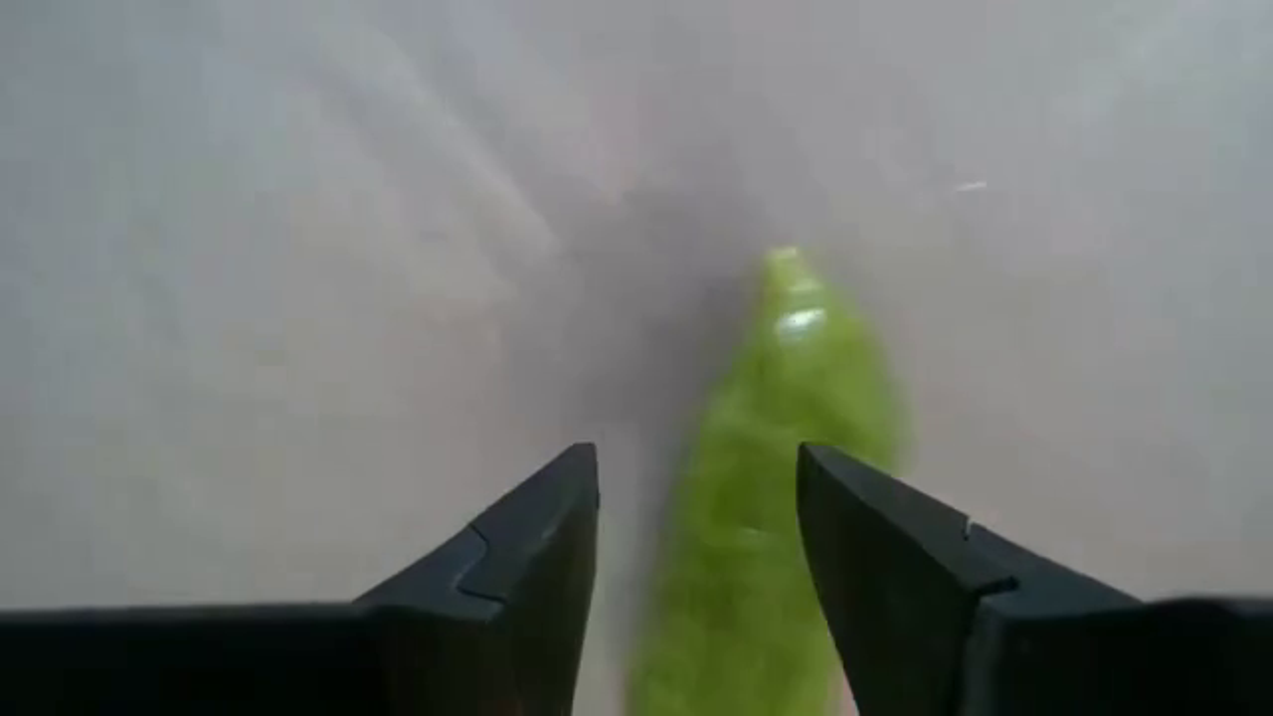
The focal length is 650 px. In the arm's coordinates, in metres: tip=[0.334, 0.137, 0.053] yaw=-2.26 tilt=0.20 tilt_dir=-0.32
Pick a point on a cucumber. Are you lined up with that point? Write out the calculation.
Cucumber: pixel (766, 488)
Spot straight below the gripper: (703, 389)
Offset right in the image: about 0.016 m
Offset up in the image: about -0.022 m
Image right, in the arm's axes = (cos(yaw), sin(yaw)) = (cos(-2.26), sin(-2.26)) = (-0.636, -0.772)
Image up, in the arm's axes = (-sin(yaw), cos(yaw)) = (0.772, -0.636)
Move = offset right * image right + offset up * image up = 0.016 * (-0.636, -0.772) + (-0.022) * (0.772, -0.636) = (-0.027, 0.002) m
New position = tip + move = (0.334, 0.137) + (-0.027, 0.002) = (0.307, 0.139) m
Length of the move = sqrt((-0.027)^2 + 0.002^2) = 0.027 m
Lined up (within 0.02 m)? 0.027 >= 0.02, so no
